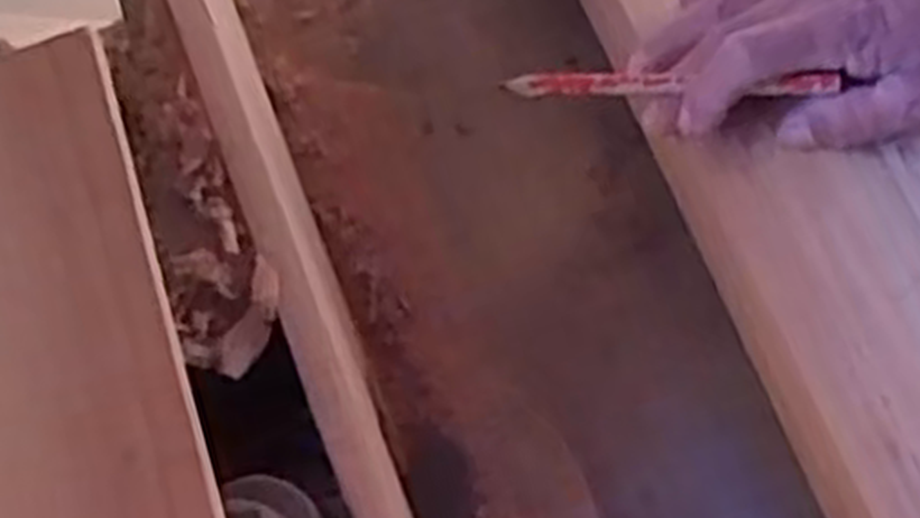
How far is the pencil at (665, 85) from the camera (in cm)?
53.1
